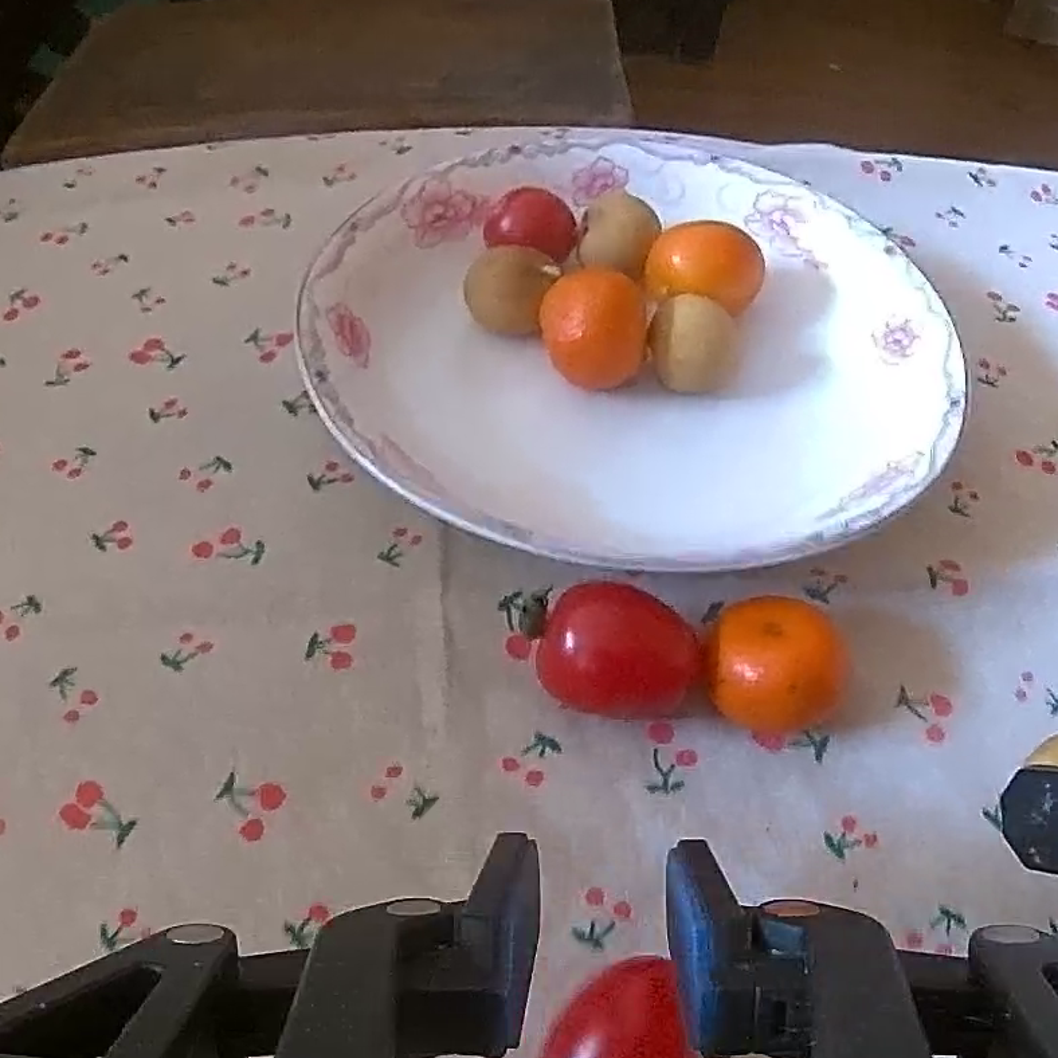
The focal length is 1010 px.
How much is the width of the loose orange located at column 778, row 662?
33 mm
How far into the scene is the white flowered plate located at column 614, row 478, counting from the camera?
267 mm
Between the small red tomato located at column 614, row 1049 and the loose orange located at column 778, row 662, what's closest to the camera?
the small red tomato
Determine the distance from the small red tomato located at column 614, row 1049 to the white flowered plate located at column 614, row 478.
151 mm
